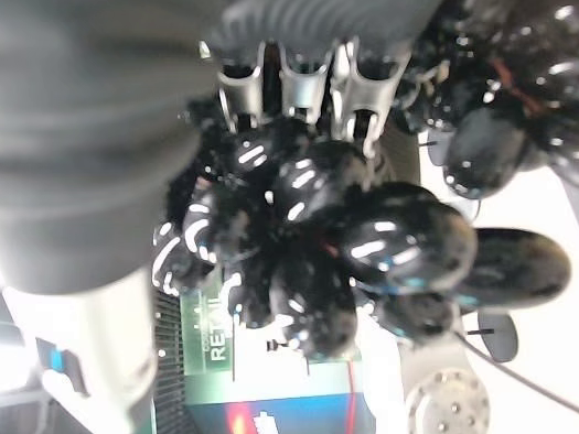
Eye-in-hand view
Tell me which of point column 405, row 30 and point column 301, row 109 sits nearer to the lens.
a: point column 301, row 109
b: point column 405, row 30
b
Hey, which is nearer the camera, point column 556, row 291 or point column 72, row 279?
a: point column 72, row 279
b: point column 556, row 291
a
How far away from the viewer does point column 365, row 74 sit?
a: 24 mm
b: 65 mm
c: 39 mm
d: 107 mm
d
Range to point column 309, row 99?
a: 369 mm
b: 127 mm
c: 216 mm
b
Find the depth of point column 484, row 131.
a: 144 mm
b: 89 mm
b
